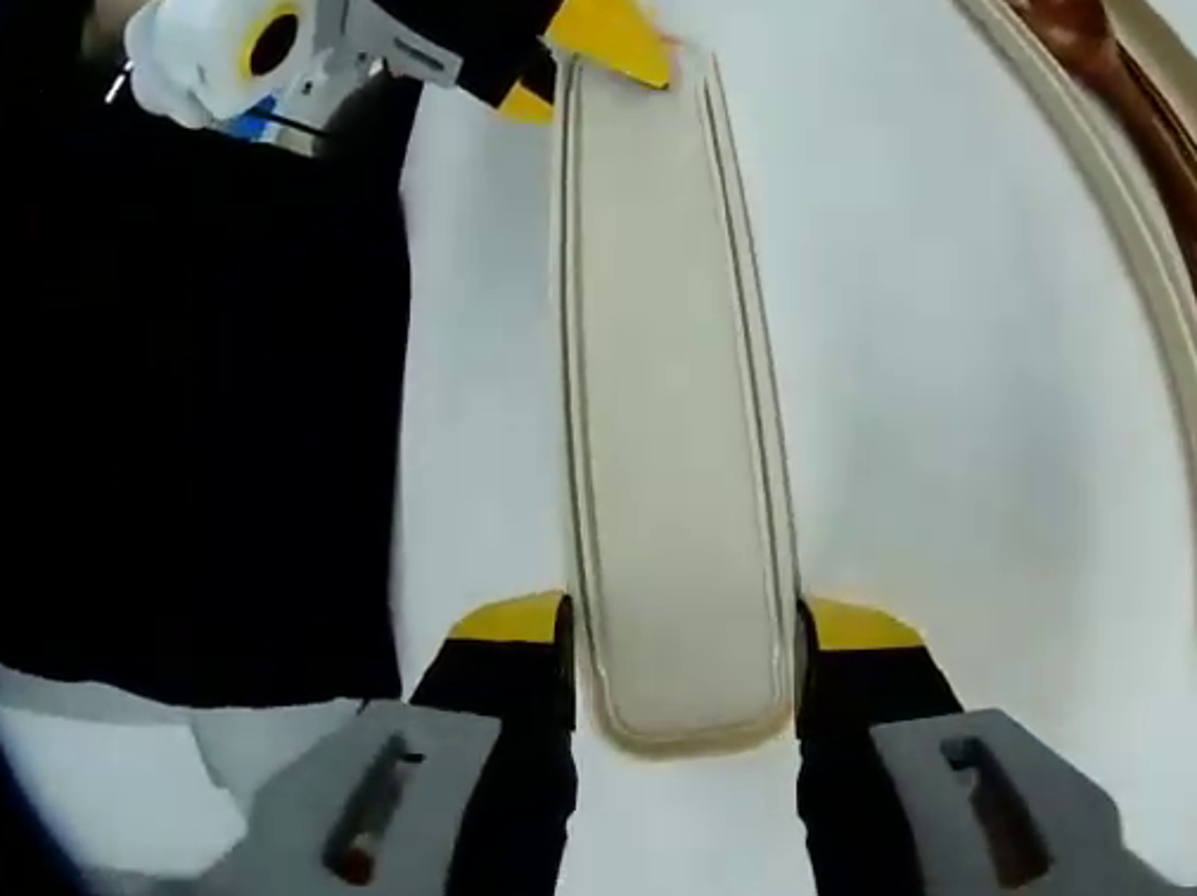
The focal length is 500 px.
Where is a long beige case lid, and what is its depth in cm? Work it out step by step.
Pixel: (683, 558)
Edge pixels: (565, 412), (774, 389)
Apparent size = √((774 - 565)² + (412 - 389)²) = 210 px
True size ≈ 5.5 cm
Distance = focal length × true size / apparent size = 500 × 5.5 / 210 = 13.1 cm
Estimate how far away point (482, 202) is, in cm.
23.0
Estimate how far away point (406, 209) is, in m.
0.284
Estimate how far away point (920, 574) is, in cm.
10.7
